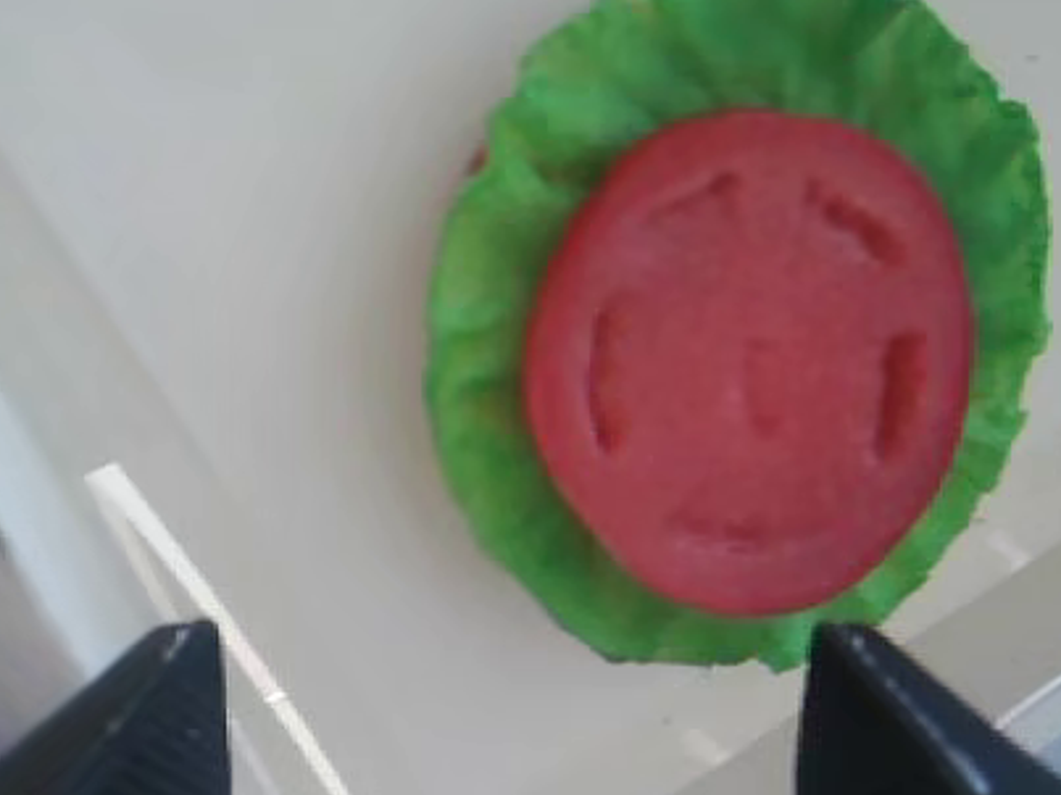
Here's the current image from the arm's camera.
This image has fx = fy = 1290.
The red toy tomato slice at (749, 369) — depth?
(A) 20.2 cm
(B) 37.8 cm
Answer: A
